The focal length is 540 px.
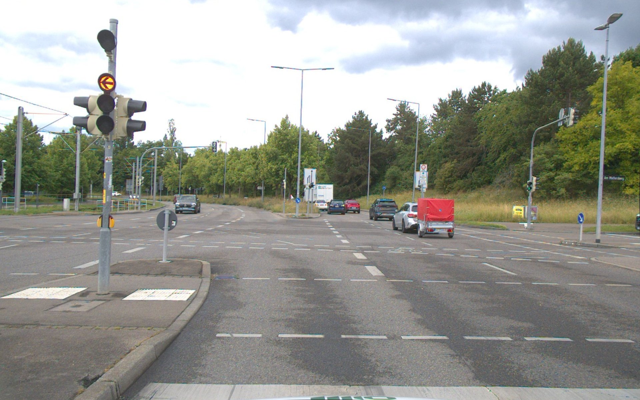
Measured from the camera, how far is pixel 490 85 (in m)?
70.8

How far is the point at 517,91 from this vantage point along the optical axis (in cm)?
6709

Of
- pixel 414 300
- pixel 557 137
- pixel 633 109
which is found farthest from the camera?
pixel 557 137

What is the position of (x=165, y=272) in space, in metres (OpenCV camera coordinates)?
(-3.05, 1.38, 10.30)

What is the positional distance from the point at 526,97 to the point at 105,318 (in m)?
56.8

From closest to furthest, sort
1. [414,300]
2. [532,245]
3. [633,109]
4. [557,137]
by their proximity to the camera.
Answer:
[414,300] < [532,245] < [633,109] < [557,137]

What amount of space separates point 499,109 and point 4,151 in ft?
195

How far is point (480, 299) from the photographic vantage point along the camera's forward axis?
8359 mm

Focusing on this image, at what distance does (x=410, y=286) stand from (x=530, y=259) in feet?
20.9

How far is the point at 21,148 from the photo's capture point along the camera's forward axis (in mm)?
66951

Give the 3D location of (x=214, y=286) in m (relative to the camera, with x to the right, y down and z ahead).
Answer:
(-1.88, 1.44, 9.12)

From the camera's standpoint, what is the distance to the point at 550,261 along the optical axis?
45.8 feet

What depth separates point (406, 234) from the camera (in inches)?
985

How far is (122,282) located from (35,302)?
6.10 ft

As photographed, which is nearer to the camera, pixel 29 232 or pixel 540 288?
pixel 540 288

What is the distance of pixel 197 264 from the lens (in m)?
10.9

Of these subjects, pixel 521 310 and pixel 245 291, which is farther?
pixel 245 291

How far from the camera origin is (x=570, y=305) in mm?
8057

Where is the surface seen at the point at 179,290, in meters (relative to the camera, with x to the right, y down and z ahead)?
(-2.28, 1.40, 8.43)

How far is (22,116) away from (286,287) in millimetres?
71683

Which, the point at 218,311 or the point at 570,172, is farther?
the point at 570,172

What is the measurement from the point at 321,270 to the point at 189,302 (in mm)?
4110

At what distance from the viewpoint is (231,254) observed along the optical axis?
559 inches
